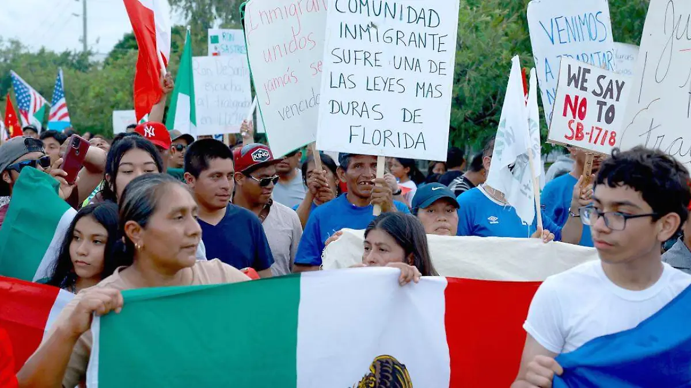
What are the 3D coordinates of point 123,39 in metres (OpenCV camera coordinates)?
(-14.58, -10.14, 56.50)

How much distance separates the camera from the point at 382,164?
4770mm

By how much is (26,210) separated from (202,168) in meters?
1.06

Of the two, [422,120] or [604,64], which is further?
[604,64]

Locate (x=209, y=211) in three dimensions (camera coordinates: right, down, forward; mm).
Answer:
(-756, 100, 4797)

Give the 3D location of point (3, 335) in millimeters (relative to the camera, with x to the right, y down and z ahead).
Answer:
(-1086, 450, 2734)

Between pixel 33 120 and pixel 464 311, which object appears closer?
pixel 464 311

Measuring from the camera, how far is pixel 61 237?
410 cm

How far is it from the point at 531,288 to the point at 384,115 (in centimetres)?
156

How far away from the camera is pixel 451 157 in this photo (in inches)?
398

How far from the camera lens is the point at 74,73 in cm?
4494

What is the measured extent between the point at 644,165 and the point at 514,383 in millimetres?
819

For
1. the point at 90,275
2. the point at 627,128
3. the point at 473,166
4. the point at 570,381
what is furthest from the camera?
the point at 473,166

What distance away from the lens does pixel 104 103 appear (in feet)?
118

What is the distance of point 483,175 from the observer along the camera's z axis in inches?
284

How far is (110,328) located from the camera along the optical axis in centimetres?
293

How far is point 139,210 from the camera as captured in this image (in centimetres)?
308

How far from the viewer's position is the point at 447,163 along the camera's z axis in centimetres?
1045

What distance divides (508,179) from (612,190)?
7.46ft

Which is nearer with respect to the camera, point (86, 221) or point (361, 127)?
point (86, 221)

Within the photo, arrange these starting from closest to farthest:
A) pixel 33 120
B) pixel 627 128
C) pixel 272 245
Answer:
pixel 627 128 < pixel 272 245 < pixel 33 120

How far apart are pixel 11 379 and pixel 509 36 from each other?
953cm

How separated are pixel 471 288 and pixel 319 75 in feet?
7.56
